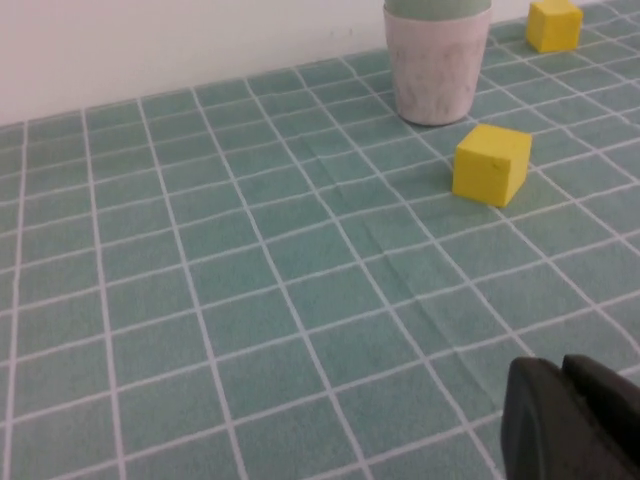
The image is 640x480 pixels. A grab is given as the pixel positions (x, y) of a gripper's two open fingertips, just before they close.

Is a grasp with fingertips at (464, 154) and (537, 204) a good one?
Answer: Yes

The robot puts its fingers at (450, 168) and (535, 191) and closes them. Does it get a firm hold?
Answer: Yes

